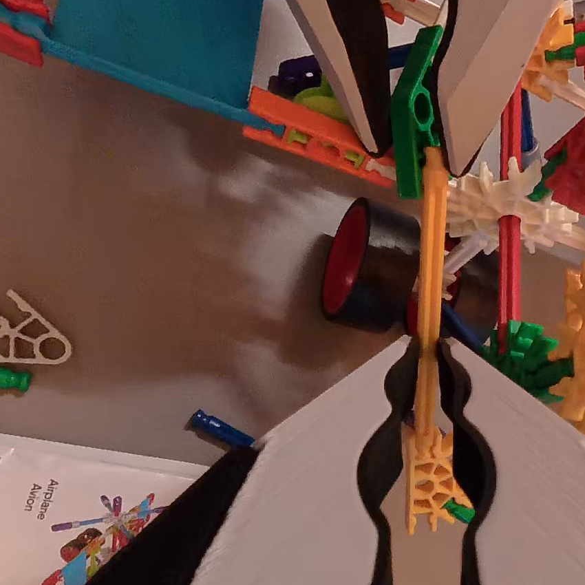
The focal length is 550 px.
Find the distance between the point at (296, 290) and the camera. Measure in centimeters.

21

Depth reading at the point at (137, 38)? Measure in centimeters.

14

What's the depth to the point at (511, 318)? Measure in centimeters.

14

